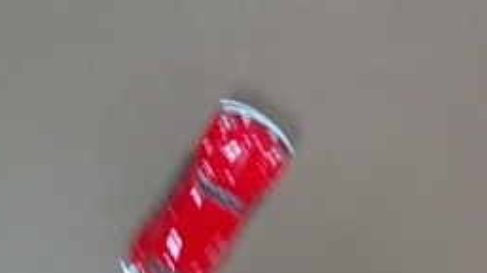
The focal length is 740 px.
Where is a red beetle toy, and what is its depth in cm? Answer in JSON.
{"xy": [182, 243], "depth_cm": 38.7}
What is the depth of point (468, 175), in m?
0.417
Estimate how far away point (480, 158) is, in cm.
41.5
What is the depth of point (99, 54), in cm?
37.0
